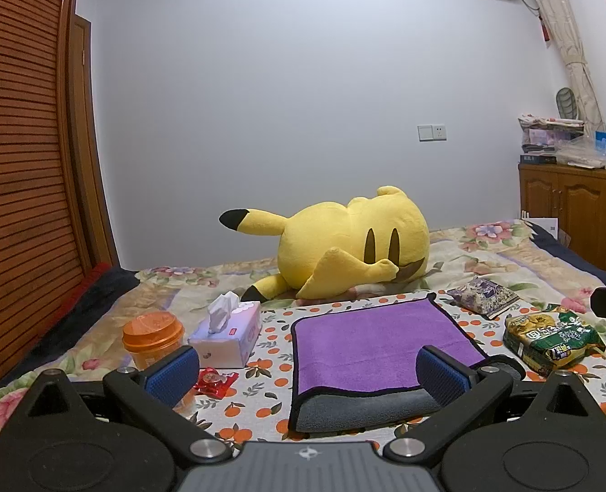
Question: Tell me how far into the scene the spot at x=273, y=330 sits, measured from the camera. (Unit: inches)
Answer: 25.4 in

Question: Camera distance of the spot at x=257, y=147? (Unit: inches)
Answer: 71.4 in

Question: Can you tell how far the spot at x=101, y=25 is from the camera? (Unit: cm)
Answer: 159.9 cm

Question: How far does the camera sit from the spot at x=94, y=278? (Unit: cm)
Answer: 87.5 cm

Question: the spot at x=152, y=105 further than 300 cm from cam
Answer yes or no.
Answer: no

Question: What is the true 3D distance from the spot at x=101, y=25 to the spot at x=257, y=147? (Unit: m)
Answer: 1.480 m

